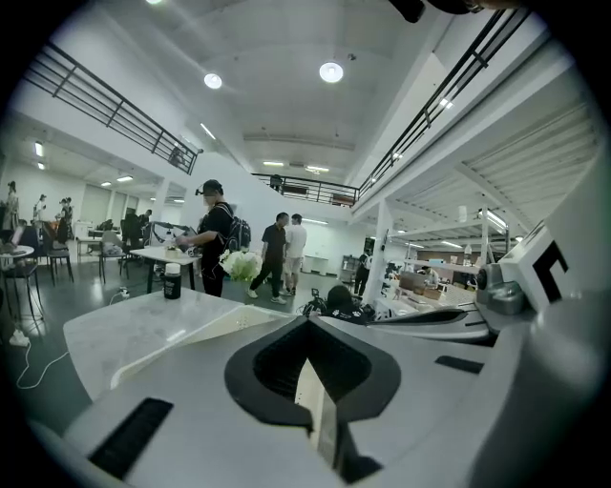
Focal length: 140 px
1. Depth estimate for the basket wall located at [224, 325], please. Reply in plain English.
Along the camera's viewing axis, the basket wall located at [224, 325] is 30 centimetres out.
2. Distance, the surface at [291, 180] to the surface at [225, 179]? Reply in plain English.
The surface at [225, 179] lies at a distance from the surface at [291, 180] of about 298 centimetres.
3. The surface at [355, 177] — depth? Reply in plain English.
From the lens, the surface at [355, 177] is about 619 centimetres away.
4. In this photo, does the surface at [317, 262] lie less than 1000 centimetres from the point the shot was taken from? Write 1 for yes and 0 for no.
1
